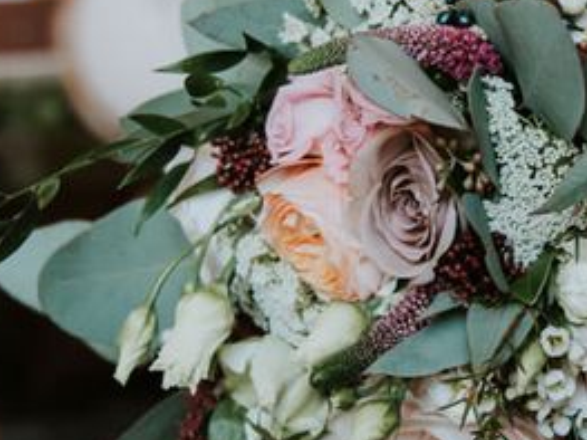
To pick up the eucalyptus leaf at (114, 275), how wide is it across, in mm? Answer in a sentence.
Side to side, the width of the eucalyptus leaf at (114, 275) is about 44 mm.
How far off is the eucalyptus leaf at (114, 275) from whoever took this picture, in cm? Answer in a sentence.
Looking through the camera, the eucalyptus leaf at (114, 275) is about 95.0 cm away.
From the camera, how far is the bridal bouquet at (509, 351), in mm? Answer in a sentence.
The camera sees the bridal bouquet at (509, 351) at a depth of 853 mm.
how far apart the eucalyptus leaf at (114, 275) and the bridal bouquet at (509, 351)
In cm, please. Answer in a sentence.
Between the eucalyptus leaf at (114, 275) and the bridal bouquet at (509, 351), the distance is 17.7 cm.
